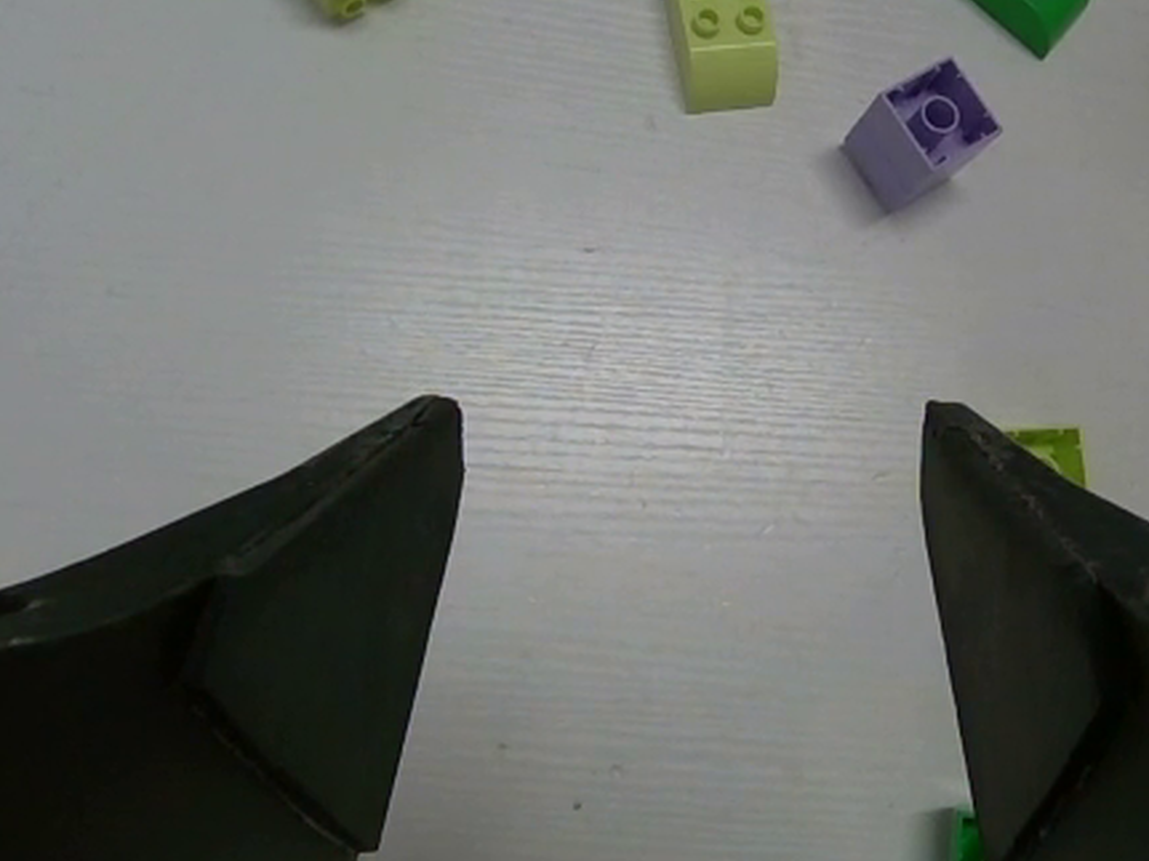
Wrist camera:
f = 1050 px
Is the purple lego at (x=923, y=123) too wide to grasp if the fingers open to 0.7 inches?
Yep.
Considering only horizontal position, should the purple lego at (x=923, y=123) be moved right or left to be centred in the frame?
left
